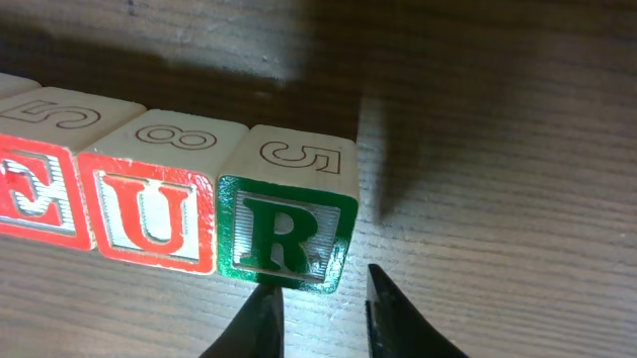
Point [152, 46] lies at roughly 8.4cm from the camera.
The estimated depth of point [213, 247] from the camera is 7.6cm.
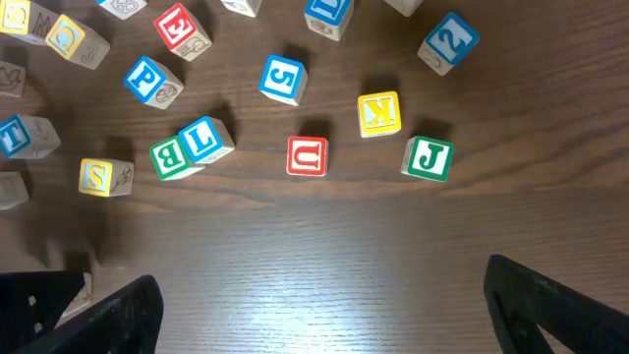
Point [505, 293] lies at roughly 8.4cm from the camera.
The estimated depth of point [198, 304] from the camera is 30.0cm.
